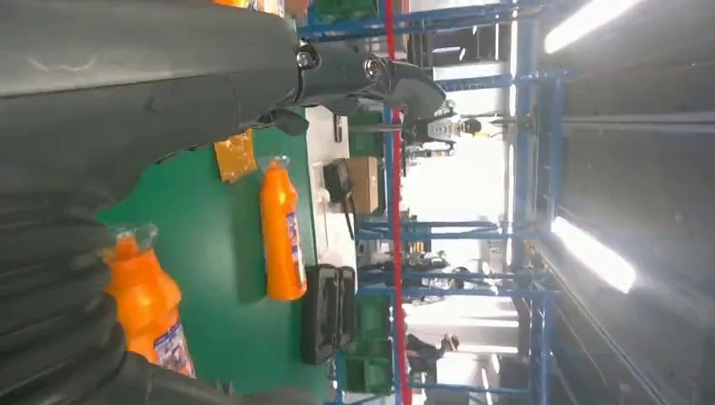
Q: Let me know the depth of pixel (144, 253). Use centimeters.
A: 35.3cm
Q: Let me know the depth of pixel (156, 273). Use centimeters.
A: 36.0cm
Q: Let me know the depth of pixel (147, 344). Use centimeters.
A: 34.5cm
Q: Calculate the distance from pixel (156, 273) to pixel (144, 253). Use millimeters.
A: 24mm
